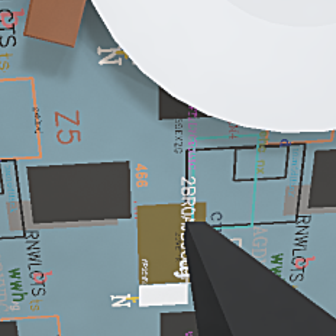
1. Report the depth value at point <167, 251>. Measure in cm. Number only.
37.5
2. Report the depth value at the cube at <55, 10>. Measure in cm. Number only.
27.5
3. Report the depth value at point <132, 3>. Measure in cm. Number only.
28.6
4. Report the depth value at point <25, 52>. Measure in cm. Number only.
30.7
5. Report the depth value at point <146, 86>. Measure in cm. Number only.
32.3
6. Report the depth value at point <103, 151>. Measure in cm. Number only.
33.8
